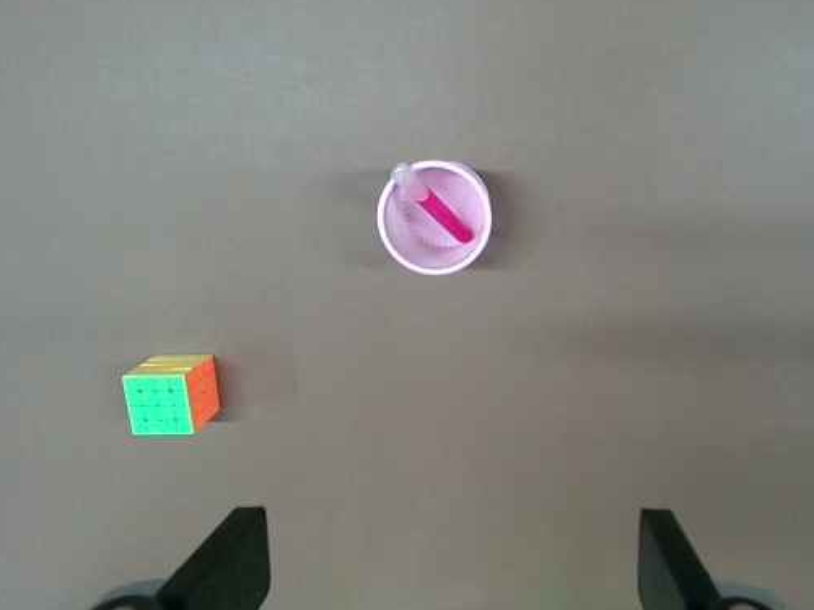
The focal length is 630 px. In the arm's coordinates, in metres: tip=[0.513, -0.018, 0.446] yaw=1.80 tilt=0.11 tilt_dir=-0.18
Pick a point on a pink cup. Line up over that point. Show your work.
Pink cup: at (417, 241)
Where the gripper would land: (502, 287)
Error right in the picture ~ -0.075 m
Error up in the picture ~ 0.046 m
Picture right, in the arm's axes = (cos(yaw), sin(yaw)) = (cos(1.80), sin(1.80)) = (-0.227, 0.974)
Picture up, in the arm's axes = (-sin(yaw), cos(yaw)) = (-0.974, -0.227)
Move = error right * picture right + error up * picture up = -0.075 * (-0.227, 0.974) + 0.046 * (-0.974, -0.227) = (-0.028, -0.083) m
New position = tip + move = (0.513, -0.018) + (-0.028, -0.083) = (0.485, -0.101) m
Length of the move = sqrt((-0.028)**2 + (-0.083)**2) = 0.088 m
Lined up before moving (within 0.02 m)? 0.088 >= 0.02, so no
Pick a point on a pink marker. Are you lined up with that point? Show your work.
Pink marker: at (402, 176)
Where the gripper would land: (502, 287)
Error right in the picture ~ -0.071 m
Error up in the picture ~ 0.103 m
Picture right, in the arm's axes = (cos(yaw), sin(yaw)) = (cos(1.80), sin(1.80)) = (-0.227, 0.974)
Picture up, in the arm's axes = (-sin(yaw), cos(yaw)) = (-0.974, -0.227)
Move = error right * picture right + error up * picture up = -0.071 * (-0.227, 0.974) + 0.103 * (-0.974, -0.227) = (-0.084, -0.093) m
New position = tip + move = (0.513, -0.018) + (-0.084, -0.093) = (0.429, -0.111) m
Length of the move = sqrt((-0.084)**2 + (-0.093)**2) = 0.125 m
Lined up (within 0.02 m)? 0.125 >= 0.02, so no
